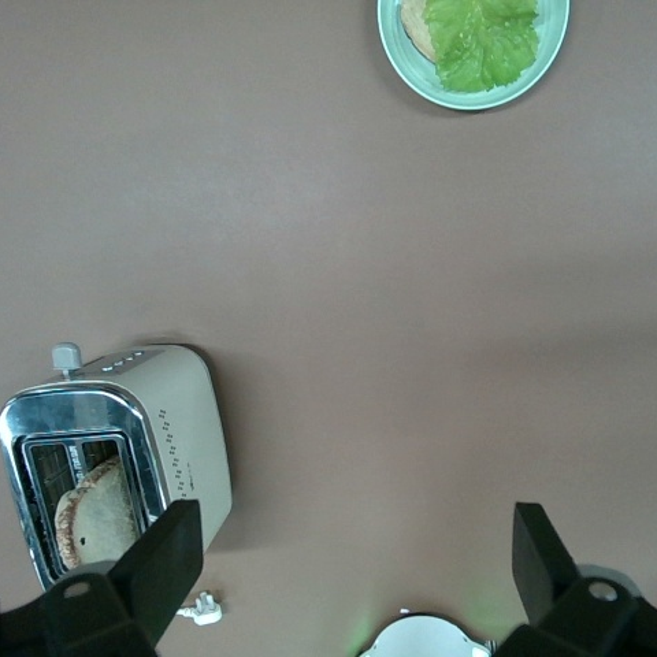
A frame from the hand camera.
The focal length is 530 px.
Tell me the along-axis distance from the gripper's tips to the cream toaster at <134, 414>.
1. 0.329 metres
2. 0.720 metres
1
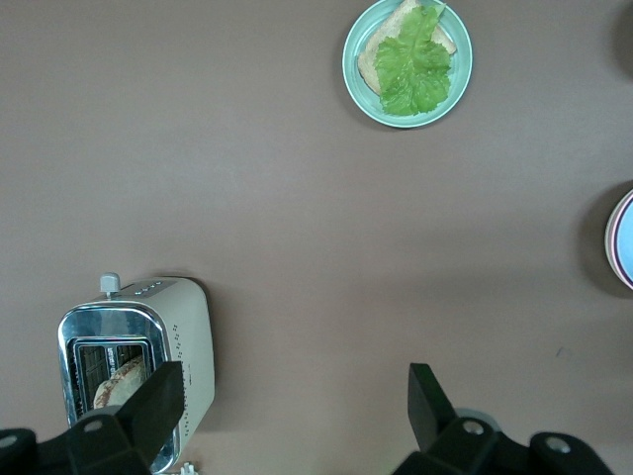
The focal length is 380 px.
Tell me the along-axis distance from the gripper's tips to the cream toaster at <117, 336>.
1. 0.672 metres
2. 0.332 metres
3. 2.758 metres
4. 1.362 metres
2
